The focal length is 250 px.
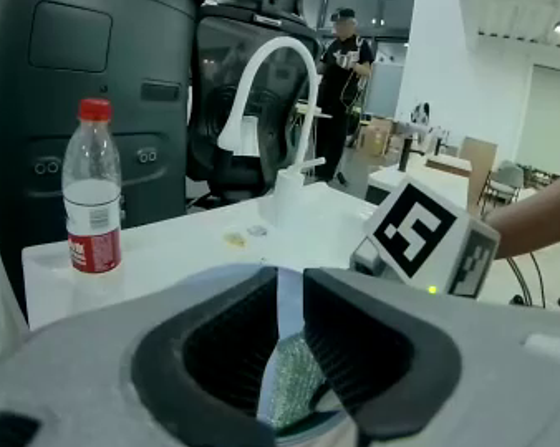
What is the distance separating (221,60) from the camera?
744 mm

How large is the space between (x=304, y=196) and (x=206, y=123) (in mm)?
543

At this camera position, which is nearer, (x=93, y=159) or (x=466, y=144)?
(x=93, y=159)

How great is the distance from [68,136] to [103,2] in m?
0.283

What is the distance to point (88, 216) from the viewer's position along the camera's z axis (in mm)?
235

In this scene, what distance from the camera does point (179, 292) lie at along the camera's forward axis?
0.305ft

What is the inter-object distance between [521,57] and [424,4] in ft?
6.861

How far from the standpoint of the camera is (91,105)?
0.198 meters

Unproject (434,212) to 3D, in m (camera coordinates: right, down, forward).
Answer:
(0.103, -0.003, 0.153)

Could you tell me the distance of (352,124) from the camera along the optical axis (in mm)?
2082

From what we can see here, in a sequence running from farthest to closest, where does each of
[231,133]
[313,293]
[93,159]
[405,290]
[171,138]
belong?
[171,138]
[231,133]
[93,159]
[313,293]
[405,290]

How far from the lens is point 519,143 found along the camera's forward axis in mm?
3199

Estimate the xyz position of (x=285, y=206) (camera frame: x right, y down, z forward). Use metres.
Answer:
(0.012, -0.035, 0.524)

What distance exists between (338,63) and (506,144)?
154.44 inches

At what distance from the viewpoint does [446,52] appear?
10.702ft

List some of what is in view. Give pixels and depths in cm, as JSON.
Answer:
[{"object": "curved faucet", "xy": [305, 134], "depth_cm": 47.4}]

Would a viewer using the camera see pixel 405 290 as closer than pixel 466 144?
Yes

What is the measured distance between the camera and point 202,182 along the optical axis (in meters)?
1.122
